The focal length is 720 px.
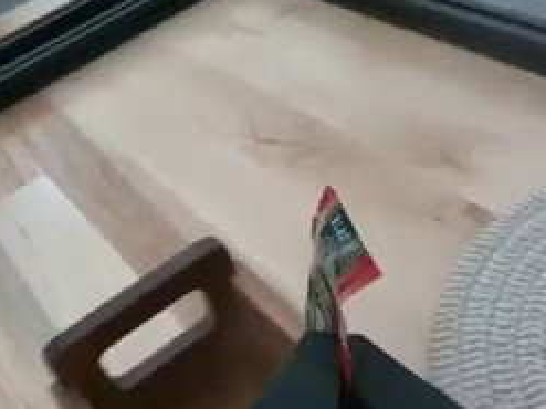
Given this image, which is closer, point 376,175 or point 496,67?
point 376,175

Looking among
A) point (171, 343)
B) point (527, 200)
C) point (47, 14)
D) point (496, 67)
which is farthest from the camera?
point (47, 14)

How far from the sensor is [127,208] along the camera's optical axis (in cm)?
38.1

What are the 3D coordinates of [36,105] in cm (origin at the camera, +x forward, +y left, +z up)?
(50.2, 16.5, 6.9)

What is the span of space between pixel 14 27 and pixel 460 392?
1.643 ft

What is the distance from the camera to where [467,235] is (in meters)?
0.305

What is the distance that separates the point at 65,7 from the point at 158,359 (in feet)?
1.336

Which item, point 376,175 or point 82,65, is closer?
point 376,175

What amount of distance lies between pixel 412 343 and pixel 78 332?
123mm

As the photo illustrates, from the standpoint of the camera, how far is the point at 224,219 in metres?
0.354

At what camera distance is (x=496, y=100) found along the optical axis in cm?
37.0

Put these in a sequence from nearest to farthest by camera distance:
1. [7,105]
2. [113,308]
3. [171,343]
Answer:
[113,308] → [171,343] → [7,105]

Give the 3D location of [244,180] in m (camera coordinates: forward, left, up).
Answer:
(0.374, 0.015, 0.012)

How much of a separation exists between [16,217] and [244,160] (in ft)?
0.436

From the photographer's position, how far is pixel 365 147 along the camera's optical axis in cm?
36.9

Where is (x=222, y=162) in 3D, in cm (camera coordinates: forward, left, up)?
(39.1, 2.8, 2.2)

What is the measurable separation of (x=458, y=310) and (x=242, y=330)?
0.081m

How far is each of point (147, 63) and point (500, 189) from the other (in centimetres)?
28.1

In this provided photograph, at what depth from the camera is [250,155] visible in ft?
1.279

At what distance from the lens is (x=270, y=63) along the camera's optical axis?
1.512 ft

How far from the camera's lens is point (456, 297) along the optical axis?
0.890ft

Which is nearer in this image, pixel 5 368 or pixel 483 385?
pixel 483 385

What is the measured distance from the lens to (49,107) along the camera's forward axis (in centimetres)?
49.4
